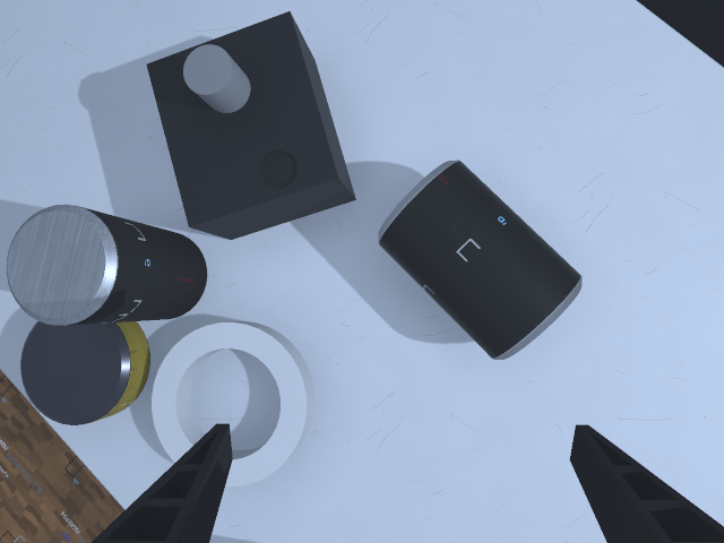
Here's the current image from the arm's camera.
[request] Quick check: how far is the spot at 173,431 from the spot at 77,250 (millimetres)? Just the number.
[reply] 153
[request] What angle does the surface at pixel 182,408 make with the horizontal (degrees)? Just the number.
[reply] 90
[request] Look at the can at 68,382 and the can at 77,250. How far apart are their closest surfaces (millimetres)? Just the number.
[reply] 8
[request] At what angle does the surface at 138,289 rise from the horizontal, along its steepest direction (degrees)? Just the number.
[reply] 90
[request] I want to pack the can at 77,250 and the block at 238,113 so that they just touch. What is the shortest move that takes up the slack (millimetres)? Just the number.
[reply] 23
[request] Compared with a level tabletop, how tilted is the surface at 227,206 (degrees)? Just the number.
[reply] 1
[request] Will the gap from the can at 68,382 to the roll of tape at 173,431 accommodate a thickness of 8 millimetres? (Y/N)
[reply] Y
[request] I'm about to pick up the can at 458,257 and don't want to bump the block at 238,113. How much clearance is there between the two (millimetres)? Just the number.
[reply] 36
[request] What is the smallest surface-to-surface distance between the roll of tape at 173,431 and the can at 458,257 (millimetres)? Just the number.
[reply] 96
